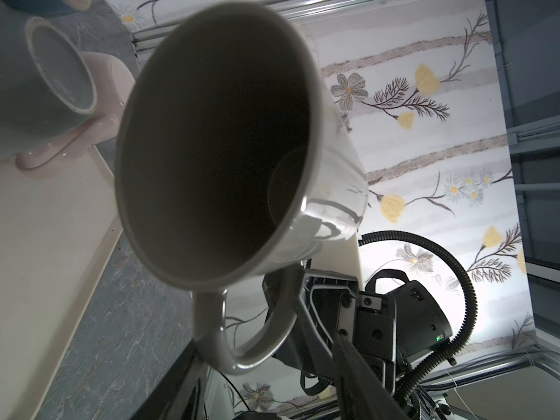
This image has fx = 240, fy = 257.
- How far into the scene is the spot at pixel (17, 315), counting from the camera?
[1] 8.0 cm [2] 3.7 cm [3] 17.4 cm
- [3]
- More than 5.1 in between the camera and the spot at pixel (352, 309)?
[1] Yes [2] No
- [1]
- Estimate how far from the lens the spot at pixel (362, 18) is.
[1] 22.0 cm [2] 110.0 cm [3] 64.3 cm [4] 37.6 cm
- [3]
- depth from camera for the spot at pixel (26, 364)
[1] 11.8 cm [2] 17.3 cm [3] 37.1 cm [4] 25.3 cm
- [2]
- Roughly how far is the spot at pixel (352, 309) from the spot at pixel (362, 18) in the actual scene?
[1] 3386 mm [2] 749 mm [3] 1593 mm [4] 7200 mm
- [2]
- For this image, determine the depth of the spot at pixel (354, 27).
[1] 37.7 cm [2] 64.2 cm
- [2]
